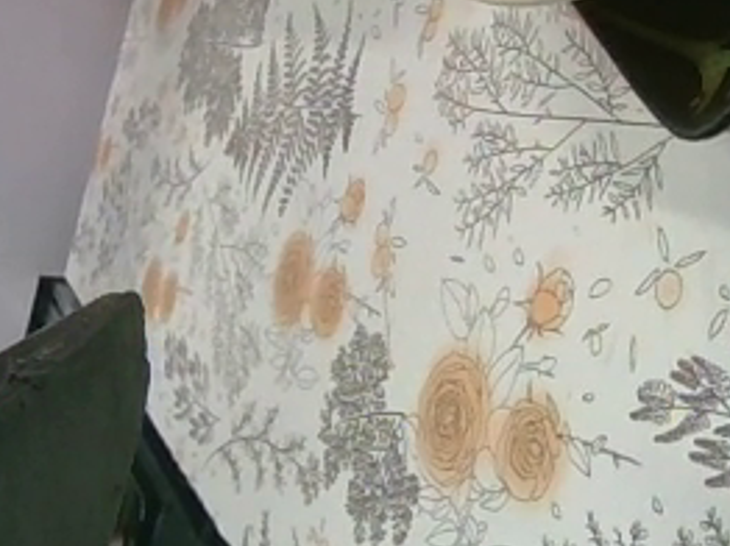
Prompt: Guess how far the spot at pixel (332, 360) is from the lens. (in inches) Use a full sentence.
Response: The z-distance from the camera to the spot at pixel (332, 360) is 16.1 in.

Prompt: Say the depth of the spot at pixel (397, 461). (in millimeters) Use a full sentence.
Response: The spot at pixel (397, 461) appears at a camera distance of 355 mm.

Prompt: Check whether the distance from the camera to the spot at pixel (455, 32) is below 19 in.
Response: Yes.

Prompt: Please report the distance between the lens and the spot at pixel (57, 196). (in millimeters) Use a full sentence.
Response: From the viewpoint of this photo, the spot at pixel (57, 196) is 918 mm away.

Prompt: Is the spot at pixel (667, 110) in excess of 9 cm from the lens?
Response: Yes.

